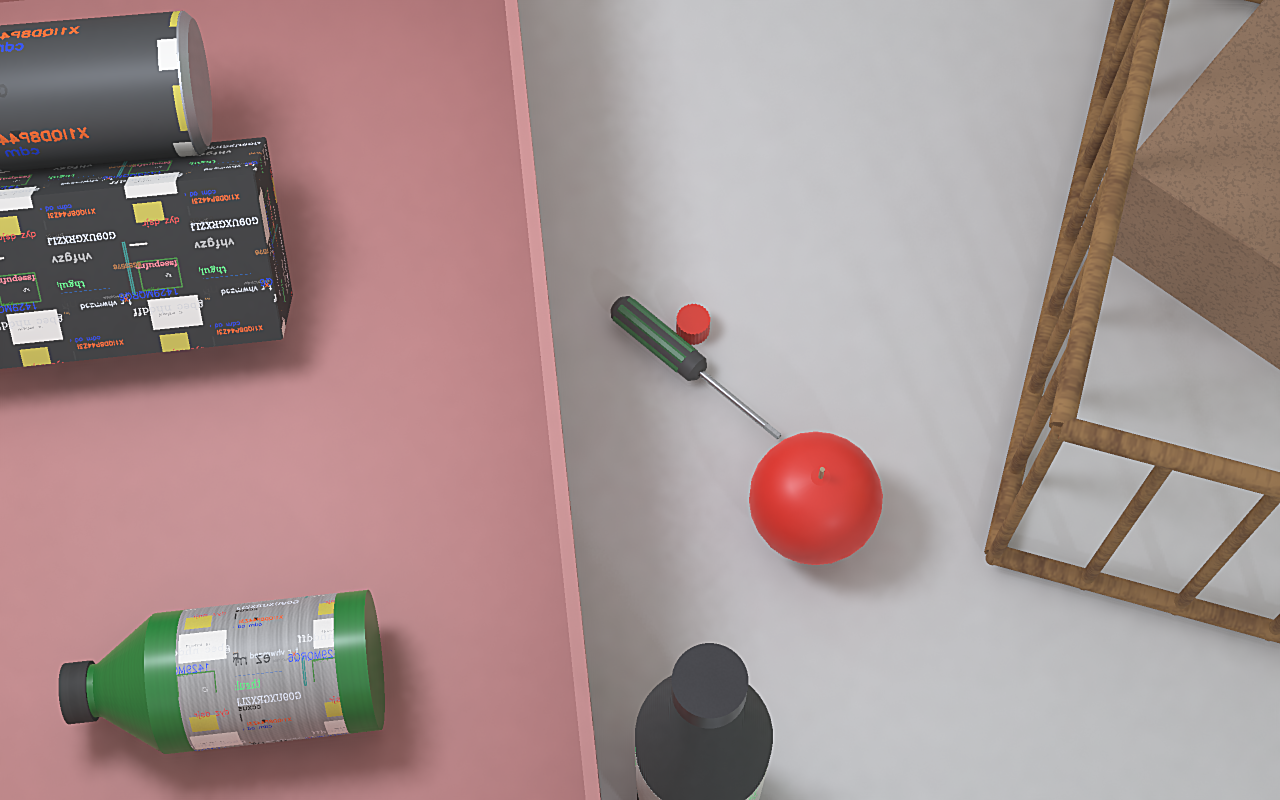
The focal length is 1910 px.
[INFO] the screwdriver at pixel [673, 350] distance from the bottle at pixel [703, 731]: 12.4 inches
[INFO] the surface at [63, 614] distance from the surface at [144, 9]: 14.7 inches
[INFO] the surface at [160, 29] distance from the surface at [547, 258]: 9.6 inches
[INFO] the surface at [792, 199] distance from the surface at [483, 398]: 8.3 inches
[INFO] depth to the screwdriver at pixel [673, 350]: 40.6 inches
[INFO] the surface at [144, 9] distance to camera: 44.7 inches
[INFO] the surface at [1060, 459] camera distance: 40.3 inches
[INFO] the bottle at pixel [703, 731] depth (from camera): 29.8 inches
